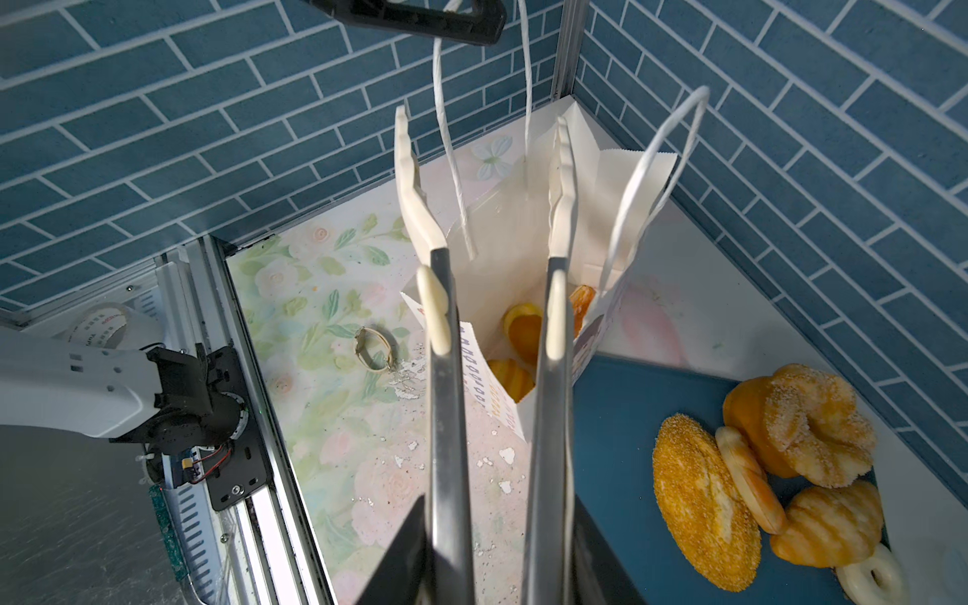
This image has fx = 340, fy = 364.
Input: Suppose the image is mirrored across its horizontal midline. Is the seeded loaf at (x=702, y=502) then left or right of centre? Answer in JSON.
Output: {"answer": "right"}
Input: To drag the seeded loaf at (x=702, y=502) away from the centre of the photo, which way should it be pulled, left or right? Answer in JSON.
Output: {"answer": "right"}
